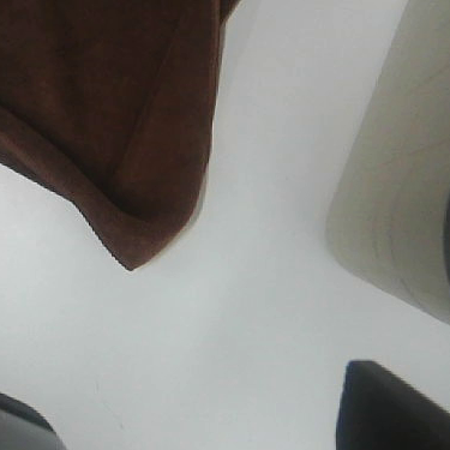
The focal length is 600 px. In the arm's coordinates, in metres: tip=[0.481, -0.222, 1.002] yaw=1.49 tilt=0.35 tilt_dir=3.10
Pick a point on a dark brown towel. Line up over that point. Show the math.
Dark brown towel: pixel (77, 82)
Spot straight below the gripper: (156, 293)
Error right in the image ≈ -0.045 m
Error up in the image ≈ 0.120 m
Image right, in the arm's axes = (cos(yaw), sin(yaw)) = (cos(1.49), sin(1.49)) = (0.081, 0.997)
Image up, in the arm's axes = (-sin(yaw), cos(yaw)) = (-0.997, 0.081)
Move = error right × image right + error up × image up = -0.045 × (0.081, 0.997) + 0.120 × (-0.997, 0.081) = (-0.123, -0.035) m
Goal = tip + move = (0.481, -0.222) + (-0.123, -0.035) = (0.358, -0.257) m
Length of the move = √((-0.123)² + (-0.035)²) = 0.128 m
Lined up already (within 0.02 m)? 0.128 ≥ 0.02, so no
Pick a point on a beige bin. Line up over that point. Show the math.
Beige bin: pixel (423, 203)
Spot straight below the gripper: (156, 293)
Error right in the image ≈ 0.096 m
Error up in the image ≈ 0.046 m
Image right, in the arm's axes = (cos(yaw), sin(yaw)) = (cos(1.49), sin(1.49)) = (0.081, 0.997)
Image up, in the arm's axes = (-sin(yaw), cos(yaw)) = (-0.997, 0.081)
Move = error right × image right + error up × image up = 0.096 × (0.081, 0.997) + 0.046 × (-0.997, 0.081) = (-0.038, 0.099) m
Goal = tip + move = (0.481, -0.222) + (-0.038, 0.099) = (0.443, -0.123) m
Length of the move = √((-0.038)² + 0.099²) = 0.106 m
Lined up already (within 0.02 m)? 0.106 ≥ 0.02, so no
